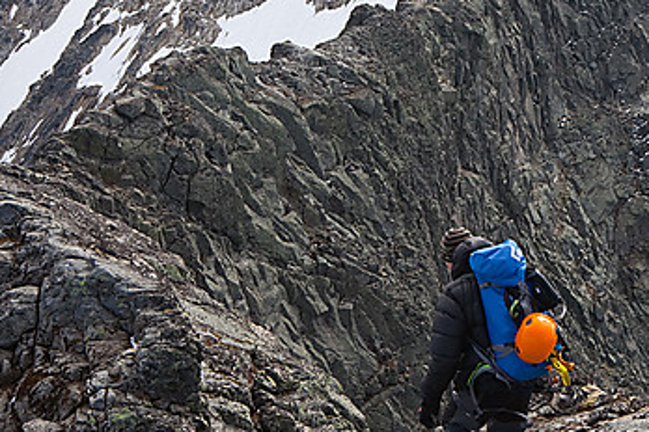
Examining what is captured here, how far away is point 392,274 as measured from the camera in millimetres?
35918

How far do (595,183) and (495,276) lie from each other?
153 ft

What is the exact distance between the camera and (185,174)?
30651 mm

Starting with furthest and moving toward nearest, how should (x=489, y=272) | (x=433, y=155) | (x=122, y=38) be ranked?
(x=122, y=38)
(x=433, y=155)
(x=489, y=272)

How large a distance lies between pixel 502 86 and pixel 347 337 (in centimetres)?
2012

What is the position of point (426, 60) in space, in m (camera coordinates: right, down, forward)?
(5.04, -7.71, 43.06)

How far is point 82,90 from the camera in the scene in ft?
249

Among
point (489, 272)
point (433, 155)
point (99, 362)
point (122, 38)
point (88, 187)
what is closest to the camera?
point (489, 272)

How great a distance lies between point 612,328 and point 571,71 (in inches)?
672

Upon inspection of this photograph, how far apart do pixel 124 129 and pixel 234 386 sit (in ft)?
49.1

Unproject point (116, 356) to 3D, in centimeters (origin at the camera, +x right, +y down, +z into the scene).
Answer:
(-340, 229, 1578)

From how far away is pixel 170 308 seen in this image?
1652 cm

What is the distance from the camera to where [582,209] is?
50.7m

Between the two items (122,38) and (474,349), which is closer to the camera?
(474,349)

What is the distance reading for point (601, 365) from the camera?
44.3 meters

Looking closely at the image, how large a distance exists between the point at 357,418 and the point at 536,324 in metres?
12.8

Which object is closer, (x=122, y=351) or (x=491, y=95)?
(x=122, y=351)

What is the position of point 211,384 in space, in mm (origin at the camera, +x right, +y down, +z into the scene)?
(-1988, 3028, 17098)

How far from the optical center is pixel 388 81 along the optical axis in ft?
134

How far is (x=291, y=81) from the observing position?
1506 inches

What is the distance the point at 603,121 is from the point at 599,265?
33.5 feet

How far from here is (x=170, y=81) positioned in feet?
107

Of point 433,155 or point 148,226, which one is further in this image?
point 433,155
